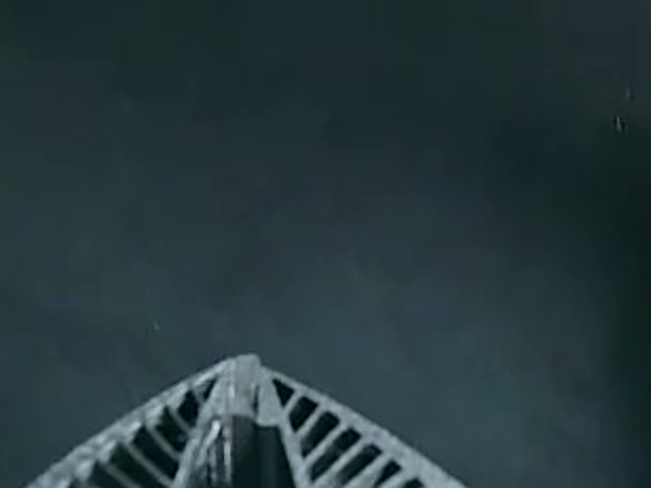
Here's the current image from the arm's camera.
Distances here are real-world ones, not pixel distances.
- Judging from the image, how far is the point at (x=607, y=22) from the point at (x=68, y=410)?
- 363 mm
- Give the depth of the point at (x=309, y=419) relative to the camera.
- 117 mm
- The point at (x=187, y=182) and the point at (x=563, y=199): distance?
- 164 mm
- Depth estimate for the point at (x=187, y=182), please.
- 392 mm
